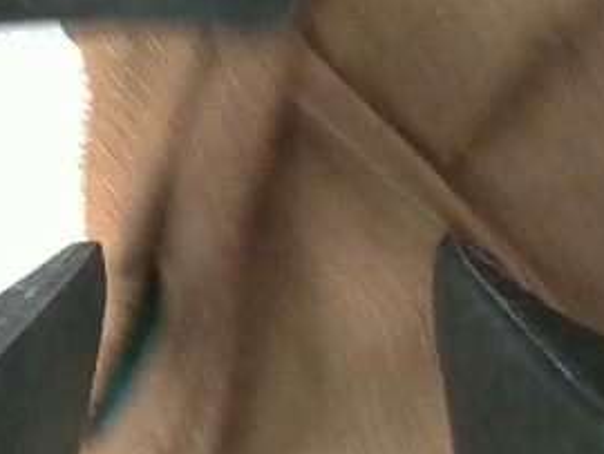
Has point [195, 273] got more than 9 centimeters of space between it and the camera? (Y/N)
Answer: Y
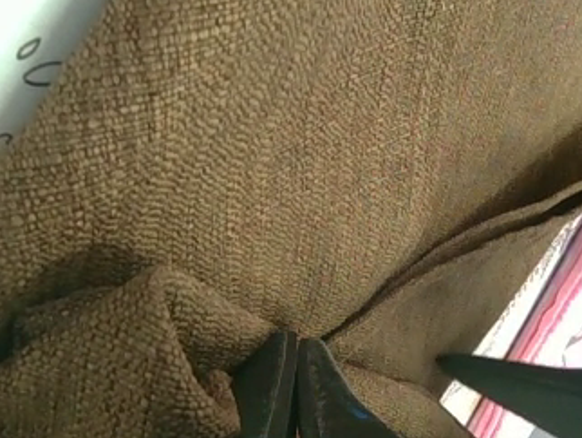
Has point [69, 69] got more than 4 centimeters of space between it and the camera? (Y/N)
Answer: Y
